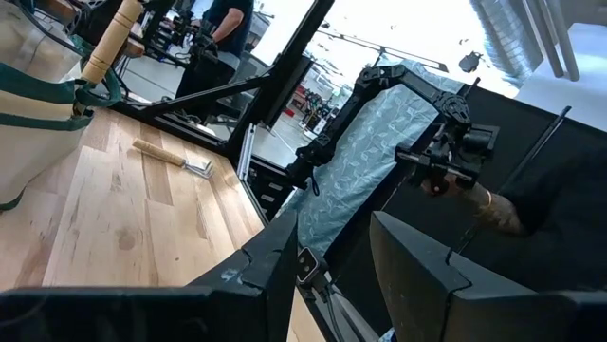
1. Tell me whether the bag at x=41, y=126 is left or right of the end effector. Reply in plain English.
In this image, the bag at x=41, y=126 sits on the gripper's left.
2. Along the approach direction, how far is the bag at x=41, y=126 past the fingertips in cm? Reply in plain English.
Along the gripper's pointing direction, the bag at x=41, y=126 lies ahead of the fingertips by 18.1 centimeters.
